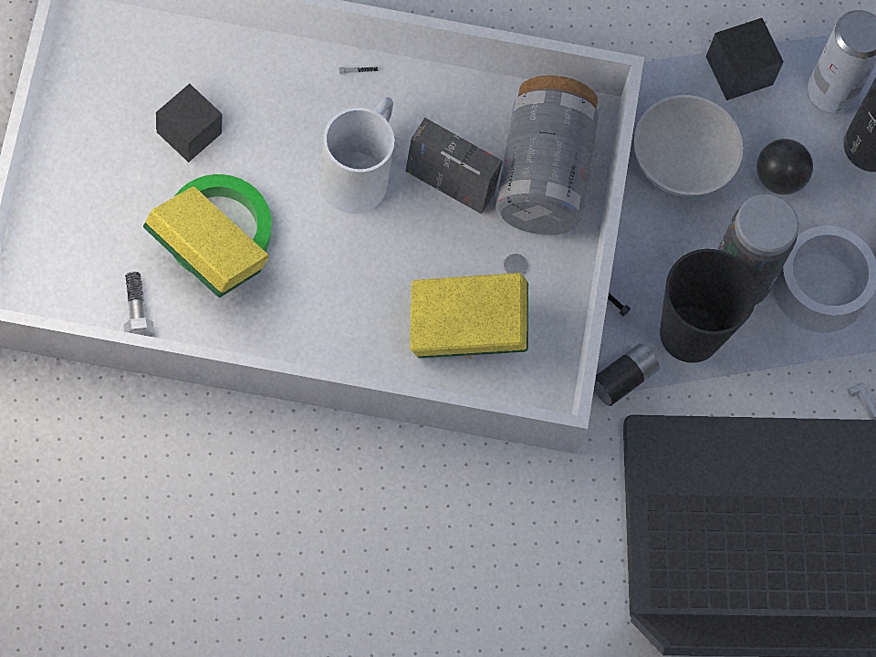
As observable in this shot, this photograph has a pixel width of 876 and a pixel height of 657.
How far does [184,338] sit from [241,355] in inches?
3.95

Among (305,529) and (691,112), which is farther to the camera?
(691,112)

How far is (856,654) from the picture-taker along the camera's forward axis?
7.729ft

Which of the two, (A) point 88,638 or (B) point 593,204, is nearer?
(A) point 88,638

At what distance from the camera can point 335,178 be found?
259.7 cm

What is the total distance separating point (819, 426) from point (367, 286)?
46.4 cm

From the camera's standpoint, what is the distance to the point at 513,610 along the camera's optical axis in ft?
8.298

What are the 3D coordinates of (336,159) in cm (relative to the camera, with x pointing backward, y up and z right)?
(-267.4, 17.0, -10.2)

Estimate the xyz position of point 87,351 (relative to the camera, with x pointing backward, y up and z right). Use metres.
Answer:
(-2.550, -0.022, -0.335)

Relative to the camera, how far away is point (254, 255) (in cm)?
257.6

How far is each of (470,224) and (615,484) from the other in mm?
303

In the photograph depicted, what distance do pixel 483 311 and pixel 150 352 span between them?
322 mm

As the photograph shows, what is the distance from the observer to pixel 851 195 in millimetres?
2716

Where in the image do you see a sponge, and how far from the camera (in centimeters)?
(469, 316), 257.8 centimeters

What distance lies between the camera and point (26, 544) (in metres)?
2.512

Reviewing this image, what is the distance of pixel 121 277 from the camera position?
261.3 centimetres

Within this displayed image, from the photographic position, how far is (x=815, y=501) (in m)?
2.581
